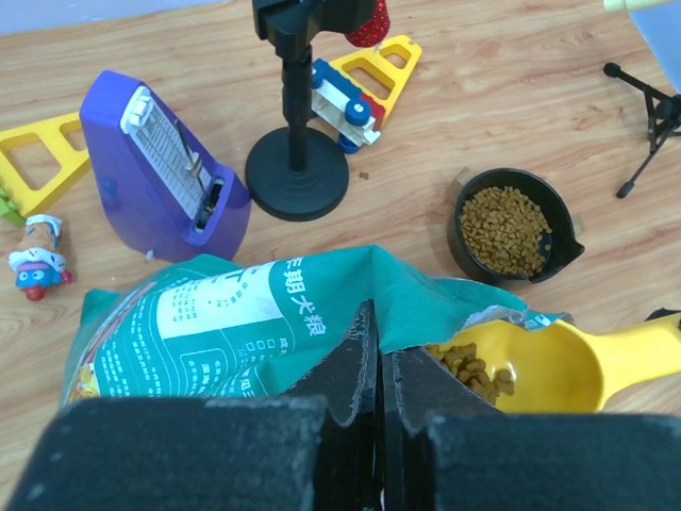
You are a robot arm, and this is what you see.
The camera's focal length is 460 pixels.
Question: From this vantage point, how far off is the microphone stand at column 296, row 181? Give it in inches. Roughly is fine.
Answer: It's 19 inches away.

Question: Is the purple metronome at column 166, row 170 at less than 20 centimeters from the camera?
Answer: no

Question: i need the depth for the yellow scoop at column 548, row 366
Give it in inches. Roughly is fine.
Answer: The camera is 8 inches from the yellow scoop at column 548, row 366.

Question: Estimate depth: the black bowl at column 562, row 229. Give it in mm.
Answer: It's 464 millimeters away.

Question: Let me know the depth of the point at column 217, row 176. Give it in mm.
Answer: Looks like 429 millimeters.

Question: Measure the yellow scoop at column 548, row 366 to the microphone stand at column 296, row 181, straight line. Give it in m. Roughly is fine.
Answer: My estimate is 0.35 meters.

